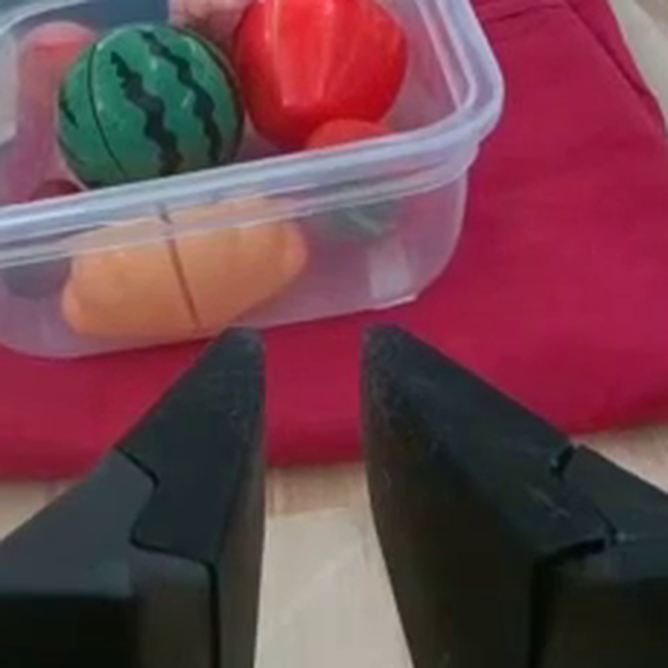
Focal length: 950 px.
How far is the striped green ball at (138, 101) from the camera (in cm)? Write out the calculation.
Actual size ≈ 5.7 cm
Edge pixels: (59, 117), (234, 83)
Size in the image = sqrt((234 - 59)^2 + (117 - 83)^2) = 178 px
Depth = focal length * actual size / size in the image = 950 * 5.7 / 178 = 30.4 cm
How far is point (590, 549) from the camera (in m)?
0.058
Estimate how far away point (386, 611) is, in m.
0.206
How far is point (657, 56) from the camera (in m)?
0.345
